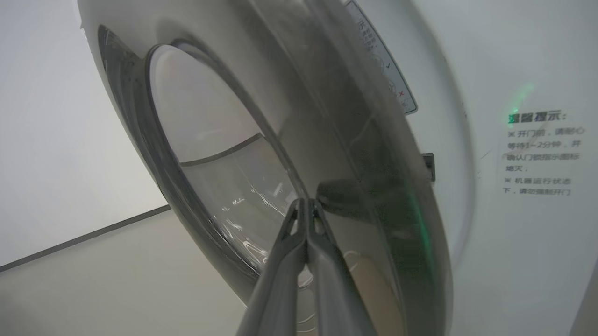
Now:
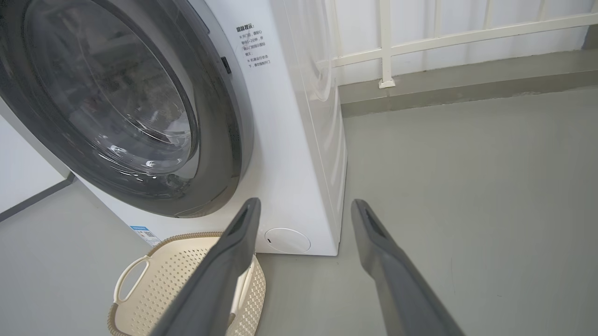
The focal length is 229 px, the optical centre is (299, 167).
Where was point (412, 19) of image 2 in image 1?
out of view
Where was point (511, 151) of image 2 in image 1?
out of view
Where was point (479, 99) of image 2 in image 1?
out of view
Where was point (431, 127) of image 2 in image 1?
out of view
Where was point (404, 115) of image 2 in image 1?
out of view
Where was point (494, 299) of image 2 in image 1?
out of view
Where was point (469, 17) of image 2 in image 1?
out of view
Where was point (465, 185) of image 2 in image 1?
out of view
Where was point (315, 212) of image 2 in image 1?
out of view
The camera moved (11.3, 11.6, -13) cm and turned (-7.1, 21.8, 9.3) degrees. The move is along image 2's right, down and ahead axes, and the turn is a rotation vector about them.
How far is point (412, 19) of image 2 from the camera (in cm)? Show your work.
In image 1: out of view, so can't triangulate
Estimated depth ≈ 85.5 cm
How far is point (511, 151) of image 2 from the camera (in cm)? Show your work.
In image 1: out of view, so can't triangulate
Estimated depth ≈ 62.1 cm
